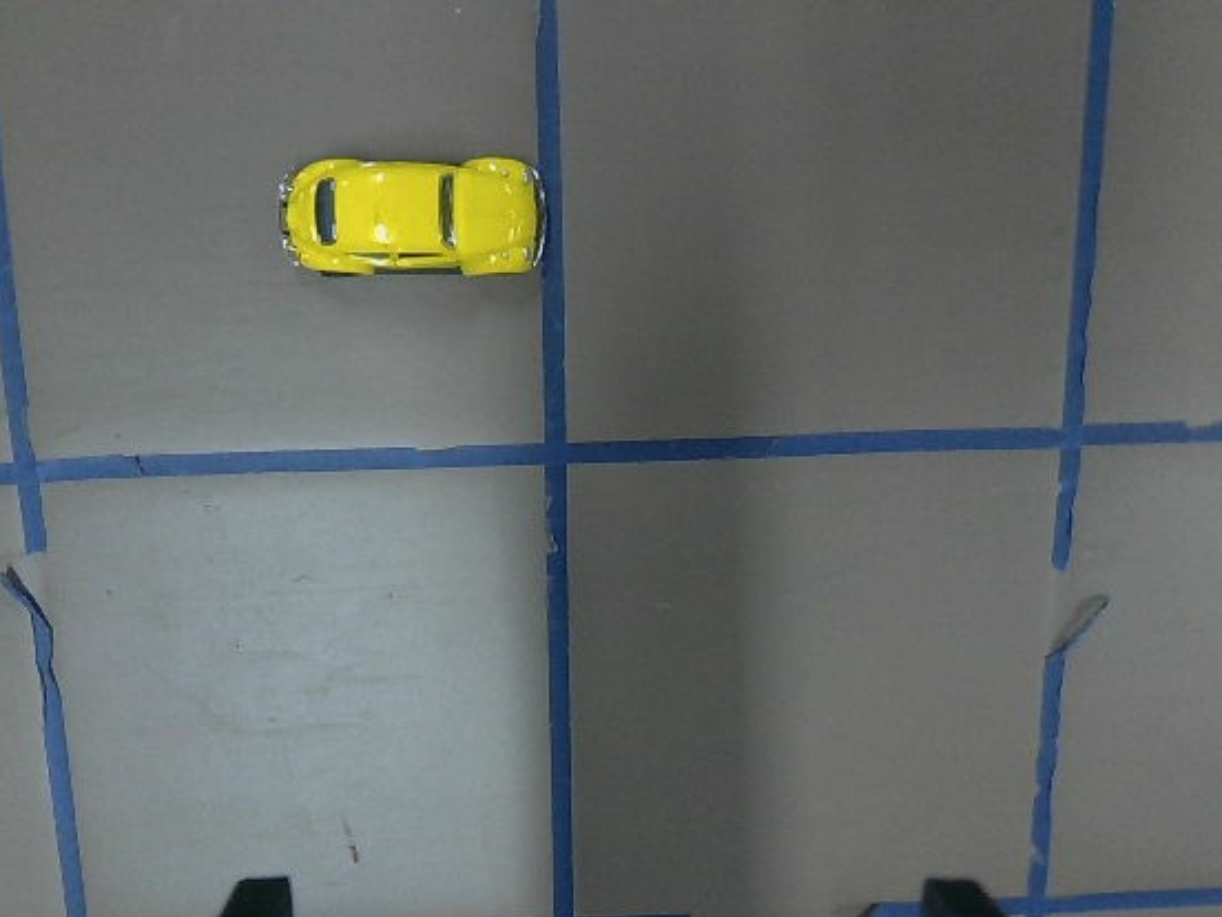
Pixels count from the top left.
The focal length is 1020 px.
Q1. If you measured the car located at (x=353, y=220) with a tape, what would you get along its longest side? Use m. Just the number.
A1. 0.11

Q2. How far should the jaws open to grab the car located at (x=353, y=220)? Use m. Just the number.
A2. 0.04

